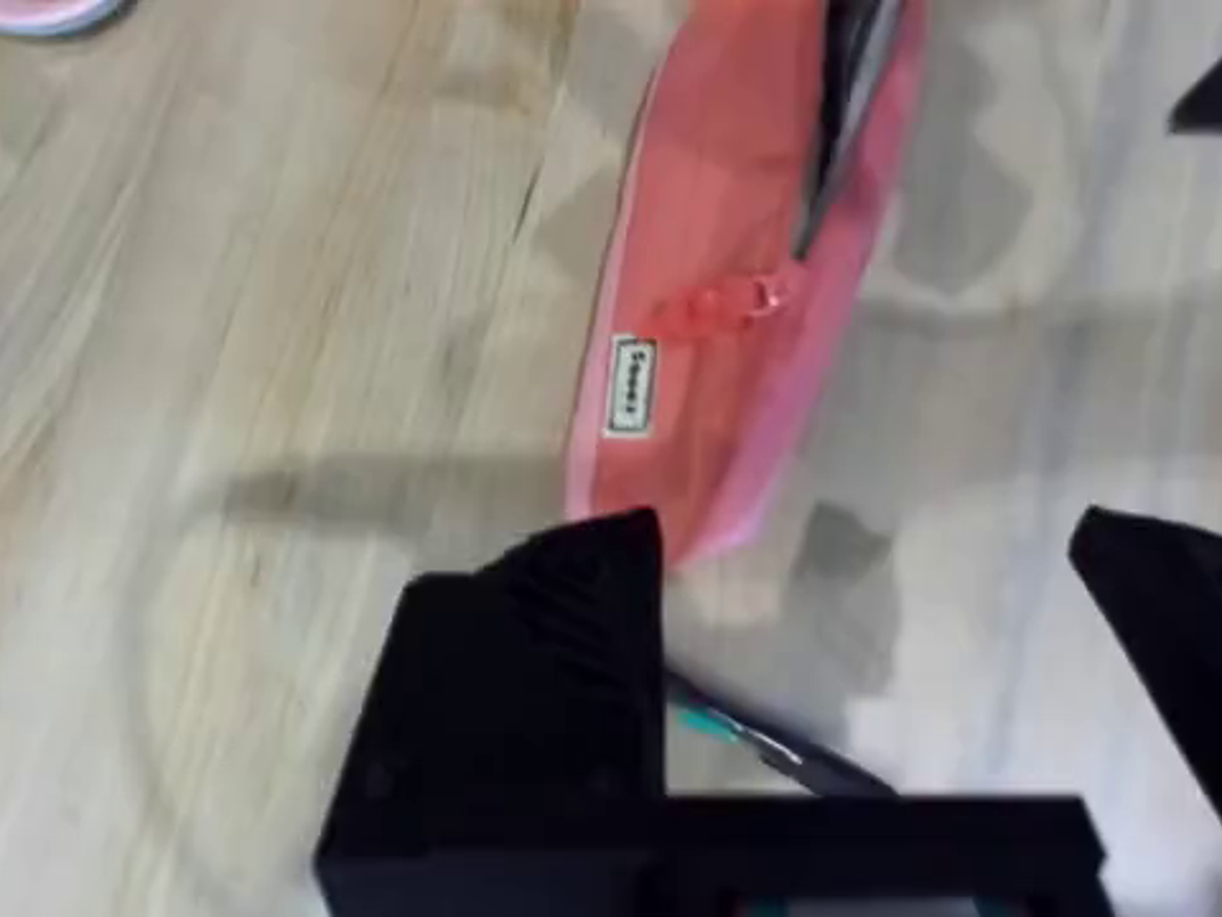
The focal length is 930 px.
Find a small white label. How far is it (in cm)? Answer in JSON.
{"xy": [630, 352], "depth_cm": 32.6}
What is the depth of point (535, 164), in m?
0.371
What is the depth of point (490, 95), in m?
0.371
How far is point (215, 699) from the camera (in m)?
0.334
